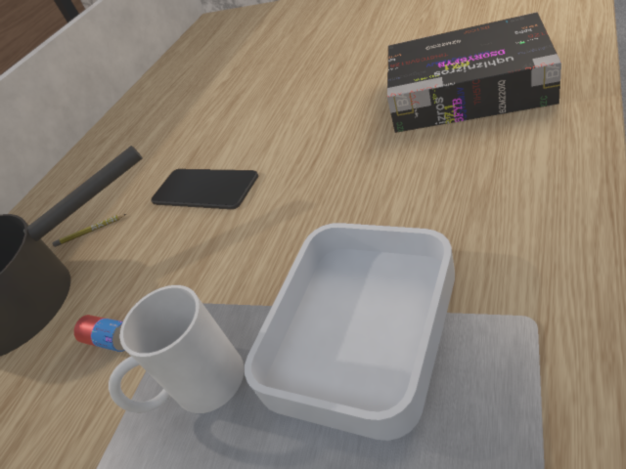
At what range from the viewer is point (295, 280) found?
534 millimetres

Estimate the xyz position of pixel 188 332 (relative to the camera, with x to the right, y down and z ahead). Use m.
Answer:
(-0.104, 0.082, 0.426)

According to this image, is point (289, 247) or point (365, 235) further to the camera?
point (289, 247)

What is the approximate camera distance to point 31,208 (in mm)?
872

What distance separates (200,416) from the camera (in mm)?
488

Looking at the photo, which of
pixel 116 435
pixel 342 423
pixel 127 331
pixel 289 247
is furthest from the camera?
pixel 289 247

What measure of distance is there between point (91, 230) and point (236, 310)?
1.071 feet

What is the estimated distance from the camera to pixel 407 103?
68.6 centimetres

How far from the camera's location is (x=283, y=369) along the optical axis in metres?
0.494

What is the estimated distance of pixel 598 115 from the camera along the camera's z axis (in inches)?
24.68

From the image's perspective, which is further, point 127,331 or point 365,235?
point 365,235

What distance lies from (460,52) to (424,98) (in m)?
0.097

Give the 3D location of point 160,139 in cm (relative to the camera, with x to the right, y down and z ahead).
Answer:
(-27.3, -17.1, 91.3)

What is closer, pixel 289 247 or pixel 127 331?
pixel 127 331

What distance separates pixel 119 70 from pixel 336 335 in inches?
33.98

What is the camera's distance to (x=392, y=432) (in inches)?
16.20

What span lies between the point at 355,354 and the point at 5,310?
42.2 cm

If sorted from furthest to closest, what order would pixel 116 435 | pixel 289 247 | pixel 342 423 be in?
pixel 289 247 → pixel 116 435 → pixel 342 423

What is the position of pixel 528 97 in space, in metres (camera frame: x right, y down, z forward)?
(0.280, -0.178, 0.661)

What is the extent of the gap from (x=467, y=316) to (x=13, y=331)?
53.0cm

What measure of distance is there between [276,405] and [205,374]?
0.069 m

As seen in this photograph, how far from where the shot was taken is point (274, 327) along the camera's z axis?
0.501 metres

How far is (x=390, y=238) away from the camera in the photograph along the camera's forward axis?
542 mm
